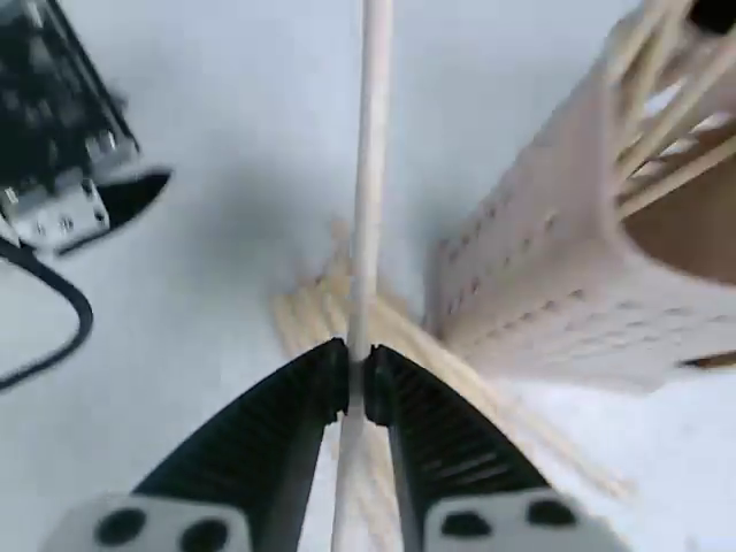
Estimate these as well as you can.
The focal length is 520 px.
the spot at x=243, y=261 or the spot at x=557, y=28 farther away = The spot at x=557, y=28
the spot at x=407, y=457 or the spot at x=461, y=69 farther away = The spot at x=461, y=69
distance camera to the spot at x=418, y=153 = 30.8 centimeters
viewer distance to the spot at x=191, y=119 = 28.4 centimeters
